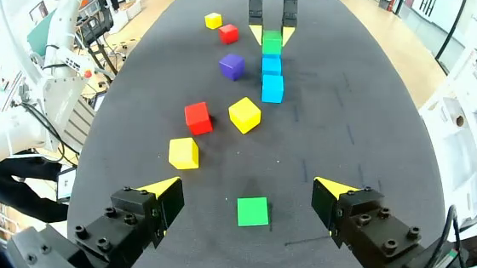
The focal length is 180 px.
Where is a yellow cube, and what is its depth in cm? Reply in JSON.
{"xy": [244, 112], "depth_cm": 22.9}
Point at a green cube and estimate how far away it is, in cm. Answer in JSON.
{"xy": [251, 208], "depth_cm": 16.6}
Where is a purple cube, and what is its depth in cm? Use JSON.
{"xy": [232, 64], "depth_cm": 28.1}
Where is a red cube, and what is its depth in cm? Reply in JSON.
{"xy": [196, 114], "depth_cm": 22.7}
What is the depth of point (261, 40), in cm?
27.1
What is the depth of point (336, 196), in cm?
7.7
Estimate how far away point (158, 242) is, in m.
0.061
